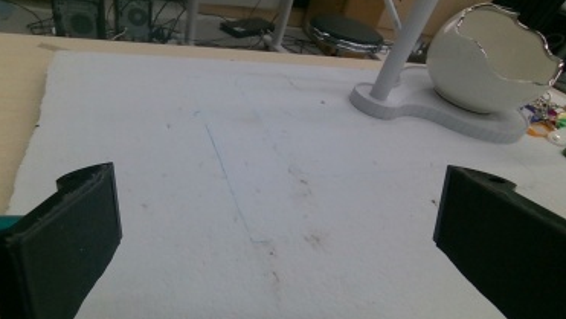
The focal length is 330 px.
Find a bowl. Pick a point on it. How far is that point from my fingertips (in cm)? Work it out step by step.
Where the fingertips would meet: pixel (272, 180), depth ~ 11.4 cm
Bowl: pixel (496, 78), depth ~ 35.2 cm
Ahead = object depth - fingertip depth = 35.2 - 11.4 = 23.8 cm
Right of the fingertips ~ 26.1 cm
Down from the fingertips ~ -9.3 cm
Distance = sqrt(ahead**2 + right**2 + down**2) = sqrt(23.8**2 + 26.1**2 + (-9.3)**2) = 36.5 cm
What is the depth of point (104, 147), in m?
0.246
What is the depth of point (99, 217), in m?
0.079
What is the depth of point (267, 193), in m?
0.244
